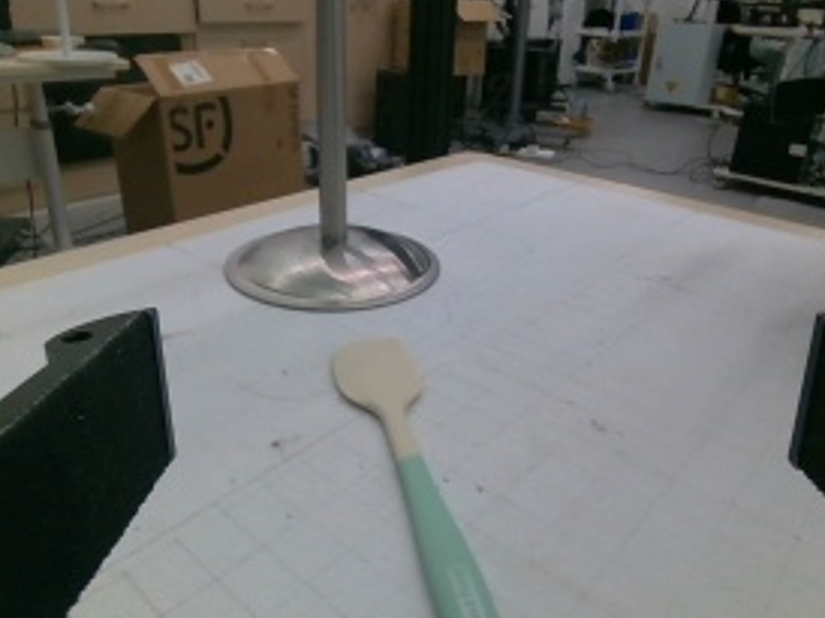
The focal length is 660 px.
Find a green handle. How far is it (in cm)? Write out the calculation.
Pixel: (453, 577)
Endpoints: (425, 572), (470, 554)
Size in the image = sqrt((470 - 425)**2 + (572 - 554)**2) = 48 px
Actual size ~ 1.7 cm
Depth = focal length * actual size / size in the image = 660 * 1.7 / 48 = 23.4 cm
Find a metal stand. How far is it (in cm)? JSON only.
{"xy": [329, 266], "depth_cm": 44.9}
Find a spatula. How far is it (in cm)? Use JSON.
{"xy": [374, 369], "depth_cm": 34.0}
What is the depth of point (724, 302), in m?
0.438
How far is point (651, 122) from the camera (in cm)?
453.8
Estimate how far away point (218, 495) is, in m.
0.254
